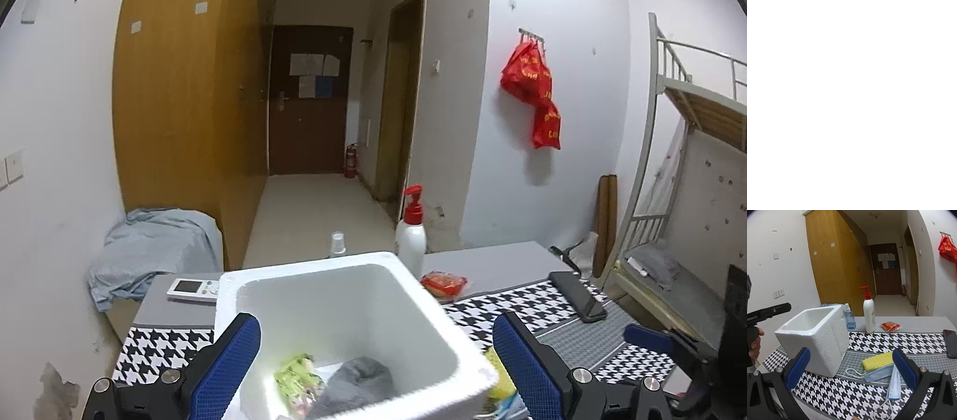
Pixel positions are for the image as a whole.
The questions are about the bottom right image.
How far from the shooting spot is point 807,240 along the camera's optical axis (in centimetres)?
128.0

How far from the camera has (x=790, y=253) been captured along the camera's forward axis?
103.7 centimetres

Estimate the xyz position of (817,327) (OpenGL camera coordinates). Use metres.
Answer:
(-0.076, -0.026, -0.209)

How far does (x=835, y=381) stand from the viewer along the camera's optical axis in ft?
0.776

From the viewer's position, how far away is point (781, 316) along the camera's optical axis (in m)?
1.047

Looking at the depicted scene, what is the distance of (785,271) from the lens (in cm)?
104.0

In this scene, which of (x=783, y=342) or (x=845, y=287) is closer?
(x=783, y=342)

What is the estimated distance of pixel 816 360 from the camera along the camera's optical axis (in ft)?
0.713

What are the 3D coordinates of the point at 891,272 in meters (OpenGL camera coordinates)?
(1.489, 1.605, -3.282)

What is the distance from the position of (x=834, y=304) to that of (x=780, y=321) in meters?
0.897

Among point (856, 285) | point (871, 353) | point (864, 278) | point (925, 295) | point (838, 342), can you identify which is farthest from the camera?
point (864, 278)

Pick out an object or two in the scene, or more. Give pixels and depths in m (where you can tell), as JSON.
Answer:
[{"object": "red snack packet", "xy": [890, 326], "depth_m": 0.405}, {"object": "yellow sponge", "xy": [877, 361], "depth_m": 0.238}, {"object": "black phone", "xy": [952, 344]}, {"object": "white pump bottle", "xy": [869, 315], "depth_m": 0.391}, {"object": "small blue spray bottle", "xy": [850, 319], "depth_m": 0.476}]

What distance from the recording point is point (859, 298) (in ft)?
6.613

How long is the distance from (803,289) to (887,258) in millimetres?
3195

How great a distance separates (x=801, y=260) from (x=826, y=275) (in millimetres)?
518

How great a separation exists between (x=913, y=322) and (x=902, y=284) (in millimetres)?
3476

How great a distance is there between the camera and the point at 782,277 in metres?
1.012

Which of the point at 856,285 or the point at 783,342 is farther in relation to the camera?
the point at 856,285
